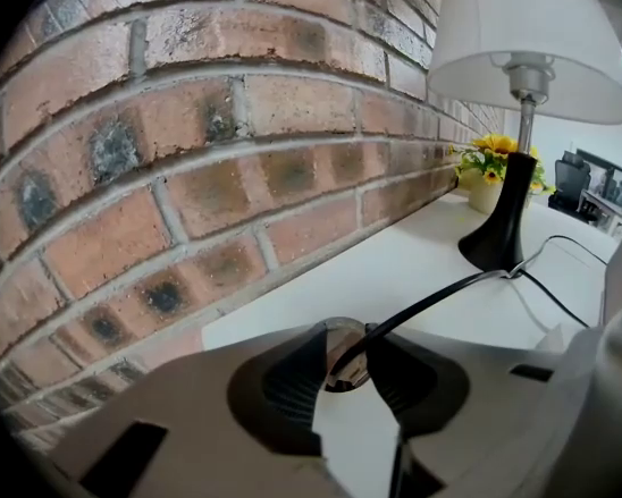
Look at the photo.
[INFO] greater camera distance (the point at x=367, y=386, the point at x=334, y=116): point at x=334, y=116
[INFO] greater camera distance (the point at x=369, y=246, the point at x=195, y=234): point at x=369, y=246
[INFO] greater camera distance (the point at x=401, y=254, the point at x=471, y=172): point at x=471, y=172
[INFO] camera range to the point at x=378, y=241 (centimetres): 22.4
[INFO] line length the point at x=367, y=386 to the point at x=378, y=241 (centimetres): 17.8
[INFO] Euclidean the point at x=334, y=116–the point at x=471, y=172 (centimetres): 34.5
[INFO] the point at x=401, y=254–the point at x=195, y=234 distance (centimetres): 21.1
